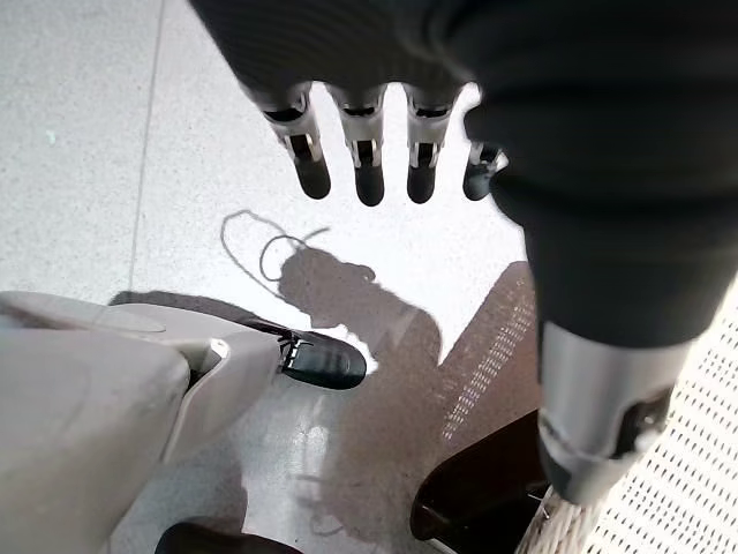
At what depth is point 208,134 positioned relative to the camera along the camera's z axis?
0.506m

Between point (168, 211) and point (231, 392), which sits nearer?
point (231, 392)

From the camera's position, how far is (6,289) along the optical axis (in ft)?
1.462

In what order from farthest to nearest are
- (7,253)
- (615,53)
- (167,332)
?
(7,253) → (167,332) → (615,53)

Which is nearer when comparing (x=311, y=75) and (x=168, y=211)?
(x=311, y=75)

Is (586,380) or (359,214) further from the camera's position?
(359,214)

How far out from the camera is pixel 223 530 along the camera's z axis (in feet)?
1.538

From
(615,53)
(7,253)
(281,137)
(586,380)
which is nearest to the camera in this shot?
(615,53)

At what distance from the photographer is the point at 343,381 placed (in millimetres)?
483

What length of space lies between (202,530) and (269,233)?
1.296 ft

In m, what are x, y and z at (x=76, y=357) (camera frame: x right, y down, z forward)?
(-0.128, 0.025, 0.154)

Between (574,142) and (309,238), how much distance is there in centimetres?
49.0

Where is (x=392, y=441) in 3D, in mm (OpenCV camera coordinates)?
(22, 202, 507)

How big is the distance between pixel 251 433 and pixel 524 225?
0.502m

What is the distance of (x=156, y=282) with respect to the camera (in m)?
0.479

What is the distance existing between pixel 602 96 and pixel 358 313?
0.480 meters

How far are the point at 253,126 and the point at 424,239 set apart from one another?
11.66 inches

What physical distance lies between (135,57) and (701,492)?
0.788 metres

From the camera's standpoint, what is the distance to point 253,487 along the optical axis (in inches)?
18.87

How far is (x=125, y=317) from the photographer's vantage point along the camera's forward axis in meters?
0.211

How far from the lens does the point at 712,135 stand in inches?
1.73

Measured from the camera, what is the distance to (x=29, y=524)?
0.349ft

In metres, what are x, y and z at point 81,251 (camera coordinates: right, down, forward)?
(-0.380, -0.060, 0.466)
